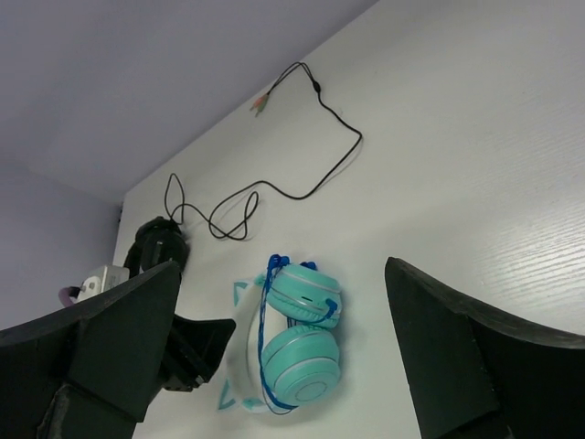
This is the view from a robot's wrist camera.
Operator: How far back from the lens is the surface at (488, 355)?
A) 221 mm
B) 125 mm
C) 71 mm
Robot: C)
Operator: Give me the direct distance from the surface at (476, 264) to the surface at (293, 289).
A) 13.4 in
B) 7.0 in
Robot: B)
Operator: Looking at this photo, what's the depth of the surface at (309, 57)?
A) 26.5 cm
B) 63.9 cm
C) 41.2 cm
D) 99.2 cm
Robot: B)
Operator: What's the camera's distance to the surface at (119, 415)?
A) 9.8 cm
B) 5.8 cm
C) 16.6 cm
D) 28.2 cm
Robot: A)
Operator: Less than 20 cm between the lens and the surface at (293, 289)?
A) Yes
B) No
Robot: B)
